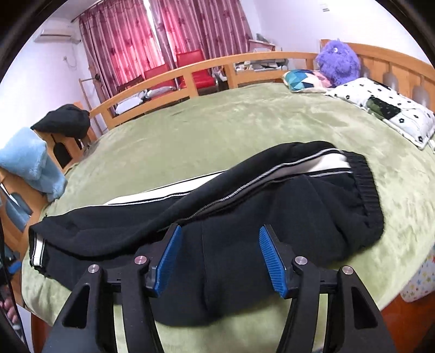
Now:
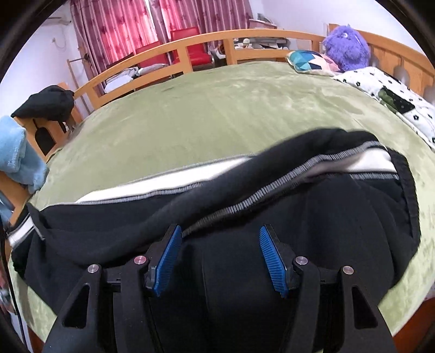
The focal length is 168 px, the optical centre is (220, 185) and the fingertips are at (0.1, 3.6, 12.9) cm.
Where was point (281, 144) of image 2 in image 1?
[253, 157]
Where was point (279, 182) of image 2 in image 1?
[252, 183]
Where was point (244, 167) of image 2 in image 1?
[228, 174]
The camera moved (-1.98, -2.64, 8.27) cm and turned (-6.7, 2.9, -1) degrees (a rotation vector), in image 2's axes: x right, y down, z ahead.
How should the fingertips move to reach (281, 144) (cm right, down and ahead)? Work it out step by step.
Match in image 1: (253, 157)
Lens distortion: too large to triangulate
Depth by eye ~ 13.6 cm
Right of the camera ~ 5.2 cm
Down from the camera ~ -3.5 cm
Offset = (right, down, depth) - fingertips = (5.2, -3.5, 13.6) - (0.1, 3.6, 12.9) = (5.1, -7.1, 0.7) cm
Between the fingers? no
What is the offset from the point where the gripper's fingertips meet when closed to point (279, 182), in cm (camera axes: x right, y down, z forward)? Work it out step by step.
Match in image 1: (252, 183)
Lens distortion: too large to triangulate
Depth by eye ~ 14.0 cm
Right of the camera ~ 5.1 cm
Down from the camera ~ -0.2 cm
Offset = (right, down, depth) - fingertips = (5.1, -0.2, 14.0) - (0.1, 3.6, 12.9) = (5.0, -3.8, 1.1) cm
Between the fingers? no
